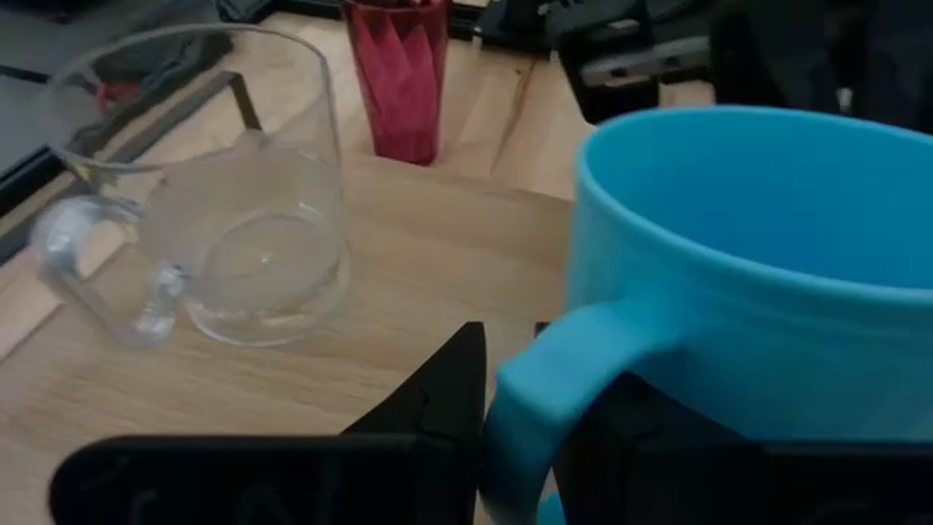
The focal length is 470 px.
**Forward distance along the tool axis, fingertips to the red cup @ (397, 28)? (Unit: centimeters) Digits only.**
30.3

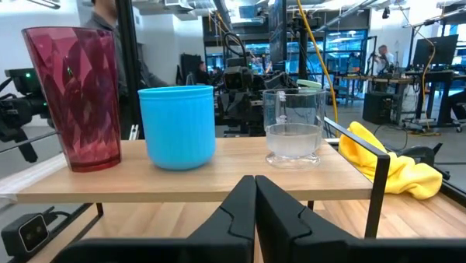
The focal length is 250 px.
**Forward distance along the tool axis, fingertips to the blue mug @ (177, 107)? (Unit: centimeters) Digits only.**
15.2

